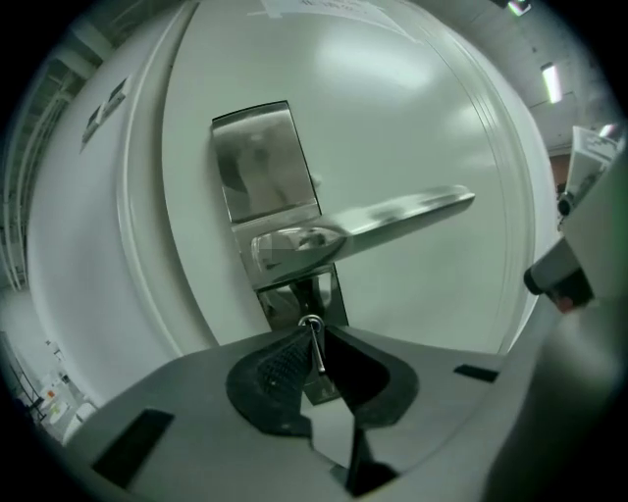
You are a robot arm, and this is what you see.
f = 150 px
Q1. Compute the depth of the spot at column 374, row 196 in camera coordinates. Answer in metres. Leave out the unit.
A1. 0.128

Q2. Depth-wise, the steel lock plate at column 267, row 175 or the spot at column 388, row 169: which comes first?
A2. steel lock plate at column 267, row 175

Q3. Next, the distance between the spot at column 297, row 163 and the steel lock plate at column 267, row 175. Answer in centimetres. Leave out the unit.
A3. 2.4

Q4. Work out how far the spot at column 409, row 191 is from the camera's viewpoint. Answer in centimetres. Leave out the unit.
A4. 13.5

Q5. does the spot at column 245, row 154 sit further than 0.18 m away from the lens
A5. no

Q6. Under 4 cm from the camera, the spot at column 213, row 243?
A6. no

